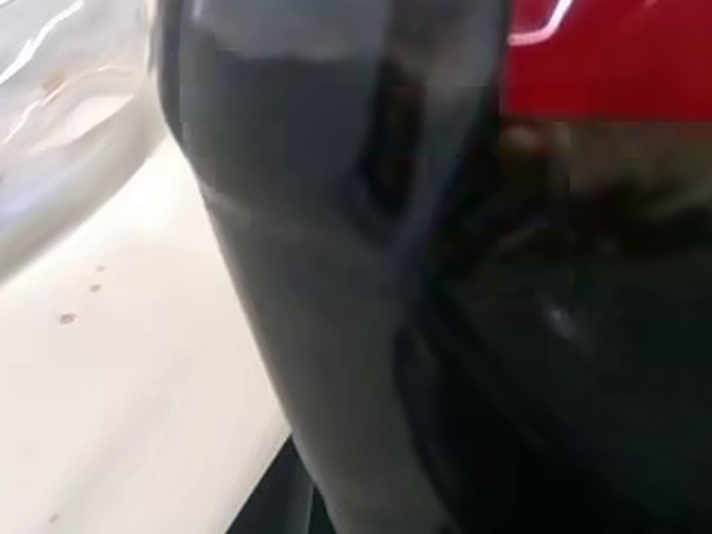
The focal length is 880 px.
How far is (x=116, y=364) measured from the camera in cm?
18.0

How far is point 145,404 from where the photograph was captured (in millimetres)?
171

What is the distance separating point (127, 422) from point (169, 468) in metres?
0.015

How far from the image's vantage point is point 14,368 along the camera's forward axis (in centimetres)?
18.1

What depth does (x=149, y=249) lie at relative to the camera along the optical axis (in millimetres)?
206

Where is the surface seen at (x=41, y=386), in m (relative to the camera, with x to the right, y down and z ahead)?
(-0.062, 0.024, 0.177)

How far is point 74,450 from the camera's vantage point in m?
0.165

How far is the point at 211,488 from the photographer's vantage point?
0.156m

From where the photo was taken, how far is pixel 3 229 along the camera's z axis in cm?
20.7

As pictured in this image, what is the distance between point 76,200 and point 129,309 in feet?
0.143

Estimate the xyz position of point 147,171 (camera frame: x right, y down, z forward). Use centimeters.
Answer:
(-5.2, -2.4, 22.7)

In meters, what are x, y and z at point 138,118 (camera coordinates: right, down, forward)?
(-0.058, -0.040, 0.239)

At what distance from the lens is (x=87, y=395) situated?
17.4 centimetres

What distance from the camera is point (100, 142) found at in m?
0.221
